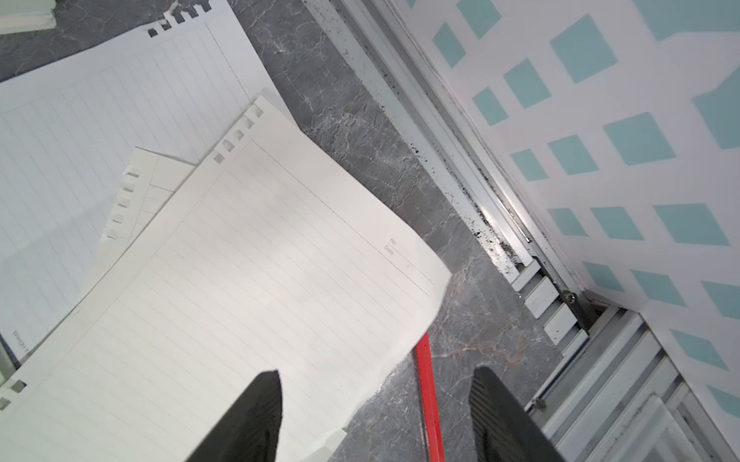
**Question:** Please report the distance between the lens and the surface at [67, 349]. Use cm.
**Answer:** Somewhere near 19.4 centimeters.

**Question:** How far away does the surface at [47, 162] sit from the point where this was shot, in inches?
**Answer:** That's 7.7 inches.

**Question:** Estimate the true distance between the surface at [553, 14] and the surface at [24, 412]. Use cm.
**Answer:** Looks like 35.9 centimeters.

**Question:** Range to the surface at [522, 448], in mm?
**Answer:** Depth: 68 millimeters.

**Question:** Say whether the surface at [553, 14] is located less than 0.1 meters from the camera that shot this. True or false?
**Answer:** False.

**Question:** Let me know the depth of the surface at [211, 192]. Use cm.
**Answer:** About 21.3 centimeters from the camera.

